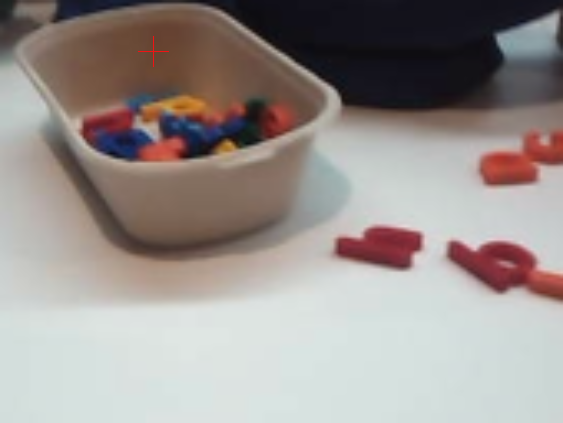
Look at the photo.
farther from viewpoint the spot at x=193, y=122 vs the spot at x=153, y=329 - The spot at x=193, y=122.
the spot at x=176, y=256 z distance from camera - 398 mm.
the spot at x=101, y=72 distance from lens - 518 mm.
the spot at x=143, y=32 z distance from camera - 522 mm.
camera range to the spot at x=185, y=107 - 516 mm.
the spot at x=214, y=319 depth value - 359 mm.
